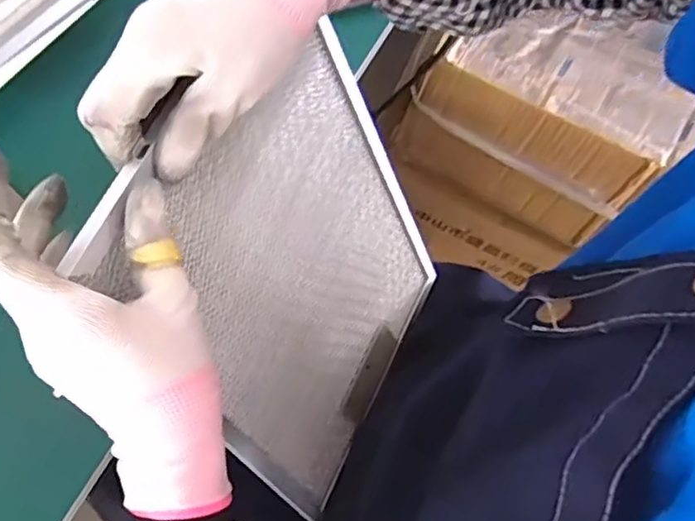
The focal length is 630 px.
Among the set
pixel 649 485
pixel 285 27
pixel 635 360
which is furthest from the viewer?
pixel 285 27

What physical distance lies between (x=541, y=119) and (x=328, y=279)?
1.142ft

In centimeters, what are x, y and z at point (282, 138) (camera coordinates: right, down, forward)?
(-4.4, -7.6, 40.3)

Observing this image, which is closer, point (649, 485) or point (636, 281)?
point (649, 485)

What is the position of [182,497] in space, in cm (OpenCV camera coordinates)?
(-7.5, 10.7, 26.6)

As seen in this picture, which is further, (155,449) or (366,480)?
(366,480)

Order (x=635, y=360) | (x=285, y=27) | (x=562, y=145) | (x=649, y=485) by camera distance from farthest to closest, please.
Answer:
(x=562, y=145) → (x=285, y=27) → (x=635, y=360) → (x=649, y=485)

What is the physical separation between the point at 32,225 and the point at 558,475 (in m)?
0.251

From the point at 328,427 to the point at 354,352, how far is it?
6.4 cm

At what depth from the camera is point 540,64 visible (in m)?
0.787

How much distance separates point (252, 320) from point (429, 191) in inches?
20.76

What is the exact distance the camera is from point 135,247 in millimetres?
258

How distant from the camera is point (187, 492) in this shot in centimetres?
26.8

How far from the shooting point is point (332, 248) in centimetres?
47.6

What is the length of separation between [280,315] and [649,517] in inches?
9.76

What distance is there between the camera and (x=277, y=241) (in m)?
0.411

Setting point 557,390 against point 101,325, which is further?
point 557,390

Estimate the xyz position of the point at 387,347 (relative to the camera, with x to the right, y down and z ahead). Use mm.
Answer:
(30, 78, 559)

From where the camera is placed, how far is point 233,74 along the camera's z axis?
283 mm

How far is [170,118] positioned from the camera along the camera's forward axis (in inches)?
11.22

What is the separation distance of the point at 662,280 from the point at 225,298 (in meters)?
0.210

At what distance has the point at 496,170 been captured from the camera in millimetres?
770

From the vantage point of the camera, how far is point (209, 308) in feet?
1.129
